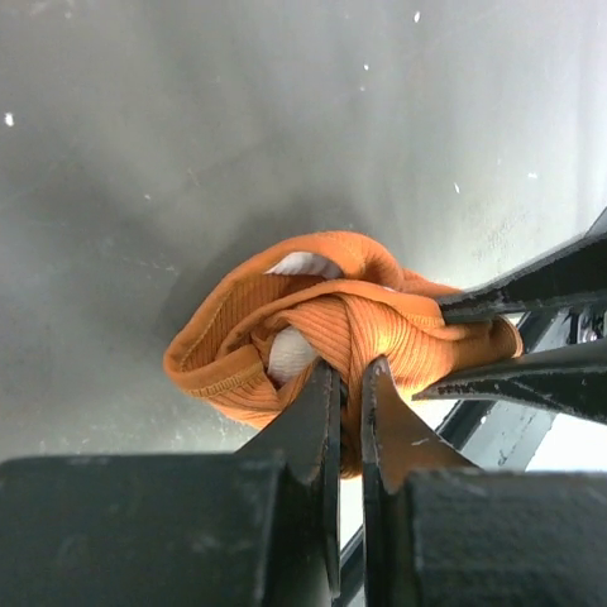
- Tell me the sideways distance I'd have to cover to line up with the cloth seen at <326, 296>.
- Left by 0.7 cm
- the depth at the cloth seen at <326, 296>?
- About 13.7 cm
